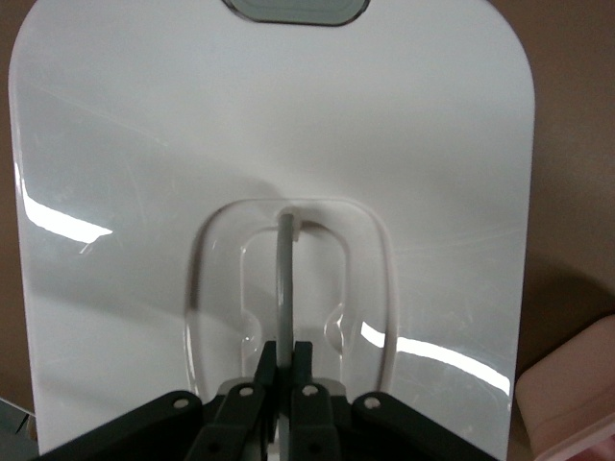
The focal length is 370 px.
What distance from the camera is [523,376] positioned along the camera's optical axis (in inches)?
19.34

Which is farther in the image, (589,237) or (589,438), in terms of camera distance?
(589,237)

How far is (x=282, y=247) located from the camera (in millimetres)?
161

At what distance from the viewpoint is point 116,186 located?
170 millimetres

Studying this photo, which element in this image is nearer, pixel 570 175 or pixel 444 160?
pixel 444 160

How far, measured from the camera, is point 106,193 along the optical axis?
0.560 feet

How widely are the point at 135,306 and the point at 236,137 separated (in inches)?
3.75

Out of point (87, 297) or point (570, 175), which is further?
point (570, 175)

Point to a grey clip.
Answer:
(296, 11)

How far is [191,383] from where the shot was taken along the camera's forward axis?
0.616 feet

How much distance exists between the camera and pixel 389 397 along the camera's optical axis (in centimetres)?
11.3

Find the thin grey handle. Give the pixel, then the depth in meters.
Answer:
(285, 288), 0.157 meters

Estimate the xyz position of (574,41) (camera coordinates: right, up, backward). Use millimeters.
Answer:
(246, 180, -344)

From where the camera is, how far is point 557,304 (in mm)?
452

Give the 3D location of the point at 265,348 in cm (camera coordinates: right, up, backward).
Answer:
(-1.8, -4.7, -15.3)

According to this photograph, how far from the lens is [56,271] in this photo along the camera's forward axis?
0.175 meters

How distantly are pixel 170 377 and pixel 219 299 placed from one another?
1.86 inches

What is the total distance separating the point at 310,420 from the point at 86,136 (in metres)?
0.153

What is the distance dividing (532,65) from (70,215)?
40.7 cm
